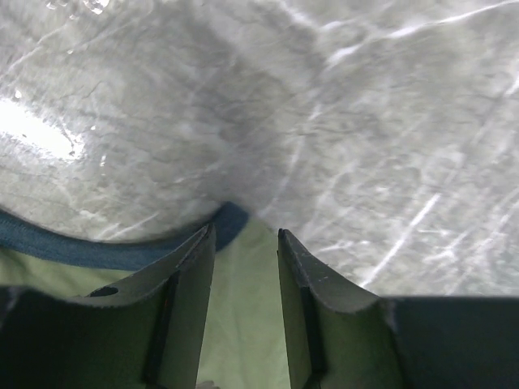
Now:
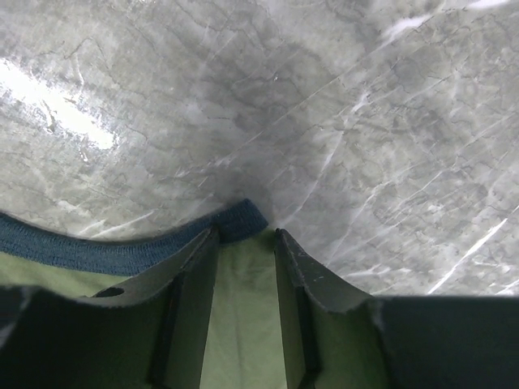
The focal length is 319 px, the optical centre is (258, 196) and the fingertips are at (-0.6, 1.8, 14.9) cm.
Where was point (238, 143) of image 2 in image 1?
[223, 151]
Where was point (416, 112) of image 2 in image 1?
[358, 116]
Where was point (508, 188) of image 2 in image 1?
[436, 169]
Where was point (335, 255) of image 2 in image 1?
[307, 235]
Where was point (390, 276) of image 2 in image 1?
[353, 249]
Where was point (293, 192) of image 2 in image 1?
[269, 187]
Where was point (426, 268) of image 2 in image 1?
[381, 239]
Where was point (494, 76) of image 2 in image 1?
[414, 85]
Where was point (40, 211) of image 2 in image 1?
[65, 221]
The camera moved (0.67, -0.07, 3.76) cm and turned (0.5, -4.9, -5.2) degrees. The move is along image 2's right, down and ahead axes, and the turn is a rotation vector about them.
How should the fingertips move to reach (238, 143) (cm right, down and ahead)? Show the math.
Same point in image 1: (223, 151)
Lens distortion: small
Without the rotation = (223, 151) rotated by (-0.5, 4.9, 5.2) degrees = (254, 152)
Shift in x = 254 - 238 = 16 px
Pixels from centre = 254 - 258 = -4 px
Depth = (focal length * move right - pixels from centre * move ahead) / shift = (319 * 0.67 - (-4) * 3.76) / 16 = (213.73 - (-15.04)) / 16 = 228.77 / 16 = 14.3 cm
Right of the camera = (x - centre x) * depth / focal length = (238 - 258) * 14.3 / 319 = -0.9 cm
Down from the camera = (y - centre y) * depth / focal length = (143 - 196) * 14.3 / 319 = -2.4 cm
Offset = (right, down, depth) - fingertips = (-0.9, -2.4, 14.3) - (-0.6, 1.8, 14.9) = (-0.3, -4.2, -0.6) cm
Would closing now pinch that exact spot? no
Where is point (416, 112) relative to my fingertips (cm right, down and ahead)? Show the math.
Same point in image 1: (358, 116)
Lens distortion: small
Without the rotation = (358, 116) rotated by (-0.5, 4.9, 5.2) degrees = (396, 127)
Shift in x = 396 - 416 = -20 px
Pixels from centre = 396 - 258 = 138 px
Depth = (focal length * move right - pixels from centre * move ahead) / shift = (319 * 0.67 - 138 * 3.76) / (-20) = (213.73 - 518.88) / (-20) = -305.15 / (-20) = 15.3 cm
Right of the camera = (x - centre x) * depth / focal length = (416 - 258) * 15.3 / 319 = 7.6 cm
Down from the camera = (y - centre y) * depth / focal length = (112 - 196) * 15.3 / 319 = -4.0 cm
Offset = (right, down, depth) - fingertips = (7.6, -4.0, 15.3) - (-0.6, 1.8, 14.9) = (8.2, -5.8, 0.4) cm
Would closing now pinch that exact spot? no
